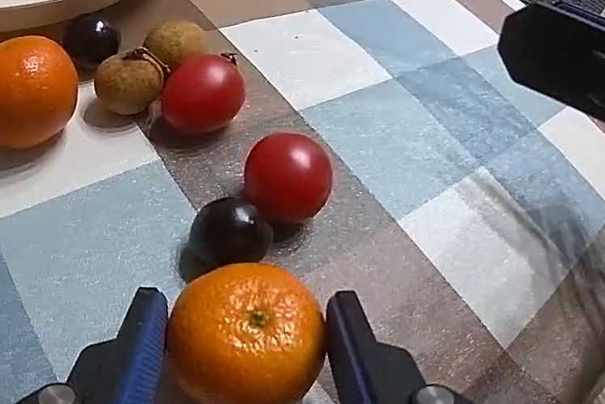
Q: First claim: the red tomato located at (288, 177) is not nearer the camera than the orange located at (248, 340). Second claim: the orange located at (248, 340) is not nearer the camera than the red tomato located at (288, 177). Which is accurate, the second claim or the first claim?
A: The first claim.
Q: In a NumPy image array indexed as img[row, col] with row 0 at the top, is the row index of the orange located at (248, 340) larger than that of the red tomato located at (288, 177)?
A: Yes.
